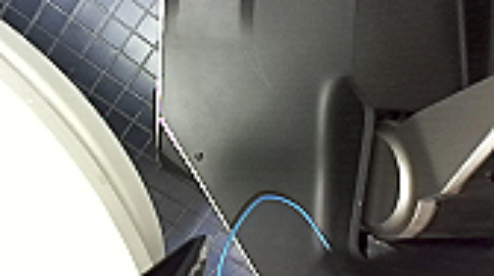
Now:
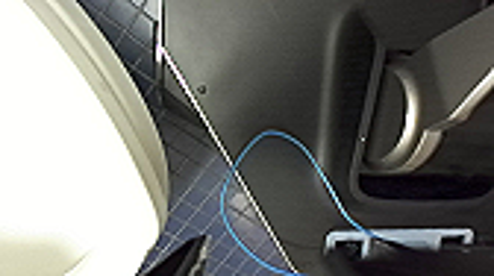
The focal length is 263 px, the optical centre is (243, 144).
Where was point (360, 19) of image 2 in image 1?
[348, 86]
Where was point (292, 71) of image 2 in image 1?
[286, 136]
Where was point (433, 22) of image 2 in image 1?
[418, 83]
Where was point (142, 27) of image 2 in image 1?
[143, 82]
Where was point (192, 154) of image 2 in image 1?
[190, 203]
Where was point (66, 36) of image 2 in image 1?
[68, 135]
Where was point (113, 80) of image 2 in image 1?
[111, 169]
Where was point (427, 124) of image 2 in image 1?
[421, 195]
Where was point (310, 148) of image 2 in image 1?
[309, 212]
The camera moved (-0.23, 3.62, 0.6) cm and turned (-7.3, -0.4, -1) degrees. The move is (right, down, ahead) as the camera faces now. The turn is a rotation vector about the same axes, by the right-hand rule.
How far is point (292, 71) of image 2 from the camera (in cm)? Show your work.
Same point in image 1: (286, 136)
Lens distortion: small
Corrected for the turn = (286, 136) rotated by (7.3, 0.4, 1) degrees = (289, 103)
Parallax in y = 103 - 71 = 32 px
Pixels from centre = 103 - 144 = -41 px
Depth = (focal length * move down - pixels from centre * move ahead) / parallax = (263 * 3.62 - (-41) * 0.6) / 32 = (952.06 - (-24.6)) / 32 = 976.66 / 32 = 30.5 cm
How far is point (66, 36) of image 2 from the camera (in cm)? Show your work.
Same point in image 1: (68, 135)
Lens distortion: small
Corrected for the turn = (68, 135) rotated by (7.3, 0.4, 1) degrees = (69, 98)
Parallax in y = 98 - 36 = 62 px
Pixels from centre = 98 - 144 = -46 px
Depth = (focal length * move down - pixels from centre * move ahead) / parallax = (263 * 3.62 - (-46) * 0.6) / 62 = (952.06 - (-27.6)) / 62 = 979.66 / 62 = 15.8 cm
